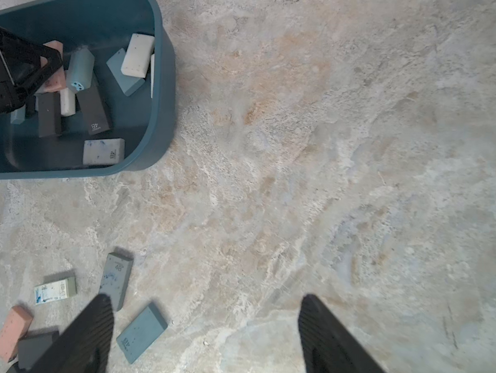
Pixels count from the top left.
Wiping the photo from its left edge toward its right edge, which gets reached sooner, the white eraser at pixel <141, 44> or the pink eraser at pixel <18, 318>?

the pink eraser

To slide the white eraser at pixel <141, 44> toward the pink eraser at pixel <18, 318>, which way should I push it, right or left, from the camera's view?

left

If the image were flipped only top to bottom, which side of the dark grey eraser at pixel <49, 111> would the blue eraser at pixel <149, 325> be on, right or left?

right

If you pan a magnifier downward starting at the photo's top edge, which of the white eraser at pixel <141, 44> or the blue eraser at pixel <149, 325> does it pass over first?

the white eraser

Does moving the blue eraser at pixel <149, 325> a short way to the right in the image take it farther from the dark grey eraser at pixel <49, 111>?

yes

